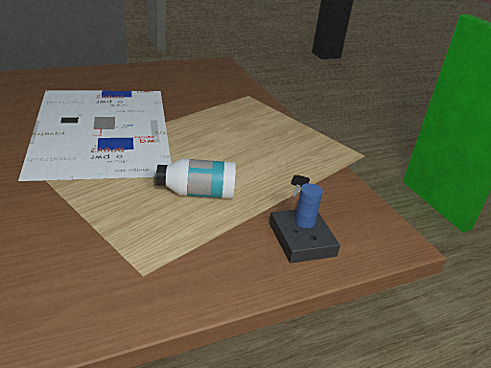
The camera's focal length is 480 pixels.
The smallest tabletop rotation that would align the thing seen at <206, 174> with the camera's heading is 85°.
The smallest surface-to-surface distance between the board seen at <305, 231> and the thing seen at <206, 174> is 5.8 centimetres.
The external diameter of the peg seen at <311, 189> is 2.7 centimetres.
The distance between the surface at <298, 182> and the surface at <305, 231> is 13.2 centimetres.
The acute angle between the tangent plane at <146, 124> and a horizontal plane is 0°.
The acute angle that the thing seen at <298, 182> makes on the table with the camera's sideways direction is 71°.
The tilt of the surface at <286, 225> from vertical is 90°.
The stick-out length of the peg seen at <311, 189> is 5.0 centimetres.
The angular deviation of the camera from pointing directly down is 56°.
